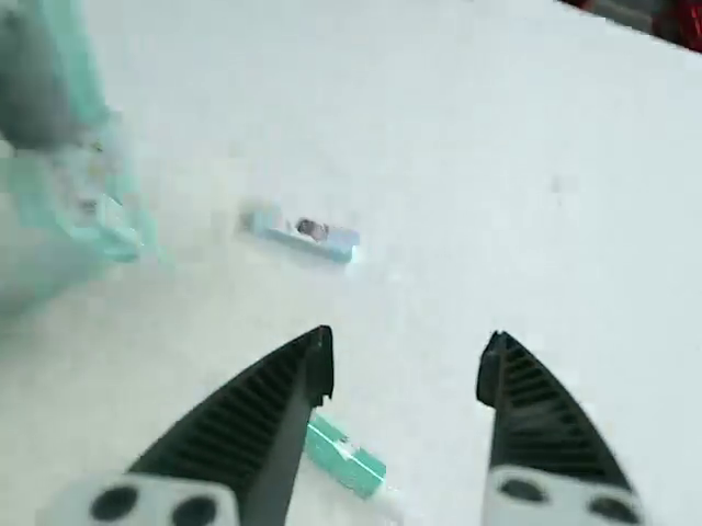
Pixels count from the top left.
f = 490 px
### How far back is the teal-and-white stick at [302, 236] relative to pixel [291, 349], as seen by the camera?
17.2 centimetres.

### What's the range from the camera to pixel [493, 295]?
31.4 centimetres.

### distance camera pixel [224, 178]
28.9 centimetres.

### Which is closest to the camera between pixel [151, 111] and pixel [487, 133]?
Pixel [151, 111].

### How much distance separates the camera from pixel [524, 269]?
32.6 centimetres.

